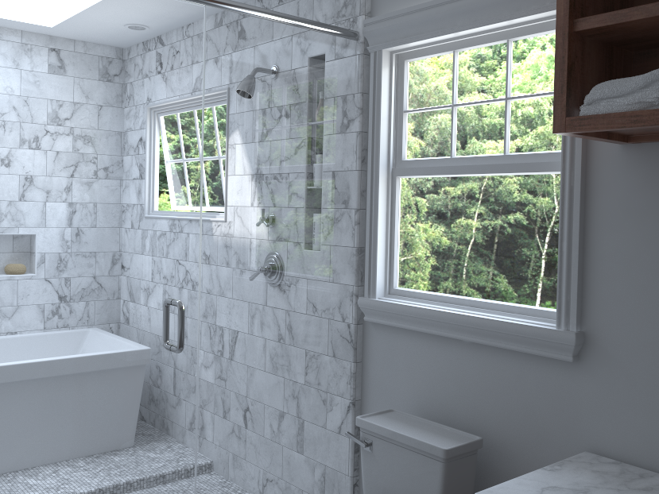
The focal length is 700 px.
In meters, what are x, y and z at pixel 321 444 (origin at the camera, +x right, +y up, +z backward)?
(-0.06, -1.48, -5.35)

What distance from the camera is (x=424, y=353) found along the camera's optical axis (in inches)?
107

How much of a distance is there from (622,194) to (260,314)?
386cm

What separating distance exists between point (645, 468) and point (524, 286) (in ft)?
40.4

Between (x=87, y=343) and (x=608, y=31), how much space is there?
5.11m

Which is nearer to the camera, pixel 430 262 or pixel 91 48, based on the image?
pixel 91 48

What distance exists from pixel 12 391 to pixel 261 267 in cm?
196

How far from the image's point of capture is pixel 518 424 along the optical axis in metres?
2.39

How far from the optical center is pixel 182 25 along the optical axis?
704cm

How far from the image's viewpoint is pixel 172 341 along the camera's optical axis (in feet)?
19.0

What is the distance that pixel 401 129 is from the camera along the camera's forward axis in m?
2.89

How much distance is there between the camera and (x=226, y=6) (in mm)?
2525

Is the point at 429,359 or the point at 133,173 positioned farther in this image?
the point at 133,173

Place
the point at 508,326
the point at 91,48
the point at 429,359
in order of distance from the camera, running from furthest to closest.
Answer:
the point at 91,48
the point at 429,359
the point at 508,326

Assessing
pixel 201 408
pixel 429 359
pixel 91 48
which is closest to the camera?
pixel 429 359

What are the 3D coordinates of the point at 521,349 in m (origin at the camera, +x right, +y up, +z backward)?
(0.64, -0.34, -2.34)

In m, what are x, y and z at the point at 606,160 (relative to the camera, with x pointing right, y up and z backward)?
(0.84, 0.26, -2.12)

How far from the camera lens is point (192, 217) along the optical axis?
6.18 meters

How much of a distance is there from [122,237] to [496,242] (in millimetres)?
9427

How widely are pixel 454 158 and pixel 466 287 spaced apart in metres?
12.1

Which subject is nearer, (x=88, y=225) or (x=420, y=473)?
(x=420, y=473)

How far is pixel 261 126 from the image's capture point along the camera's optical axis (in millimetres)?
6394

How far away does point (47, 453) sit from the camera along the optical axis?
193 inches
